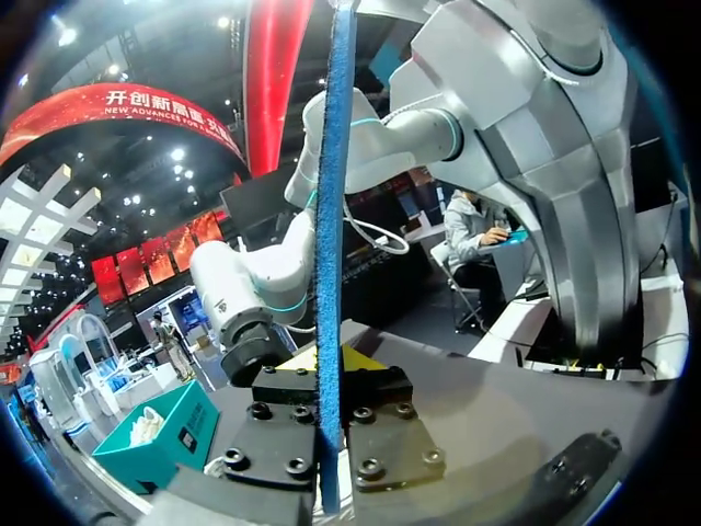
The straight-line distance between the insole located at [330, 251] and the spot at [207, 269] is 34.5 cm.
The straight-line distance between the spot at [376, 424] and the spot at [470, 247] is 127.2 cm.
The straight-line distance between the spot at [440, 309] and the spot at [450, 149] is 212.6 cm.
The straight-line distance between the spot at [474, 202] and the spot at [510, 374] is 130.1 cm.
